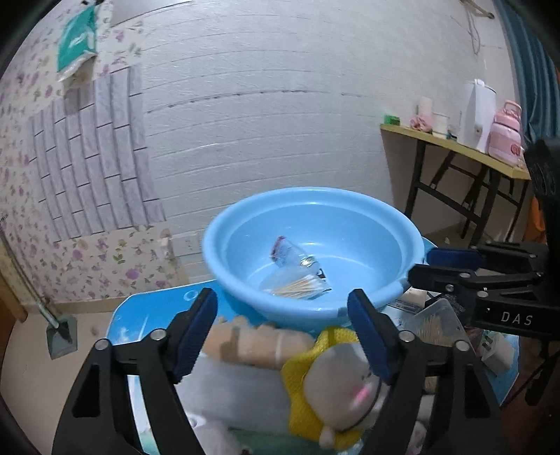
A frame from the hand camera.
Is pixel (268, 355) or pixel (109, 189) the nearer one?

pixel (268, 355)

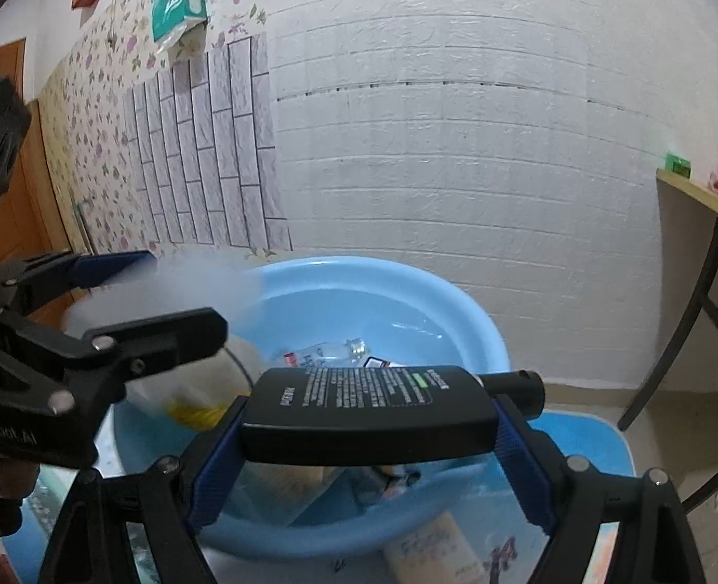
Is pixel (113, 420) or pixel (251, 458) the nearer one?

pixel (251, 458)

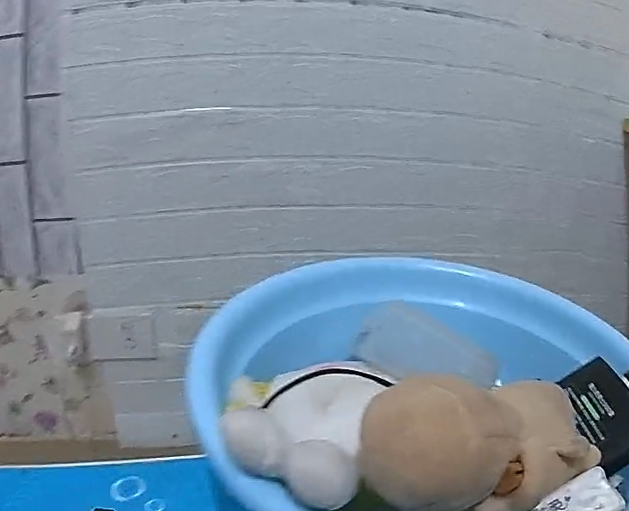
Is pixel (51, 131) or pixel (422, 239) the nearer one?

pixel (51, 131)

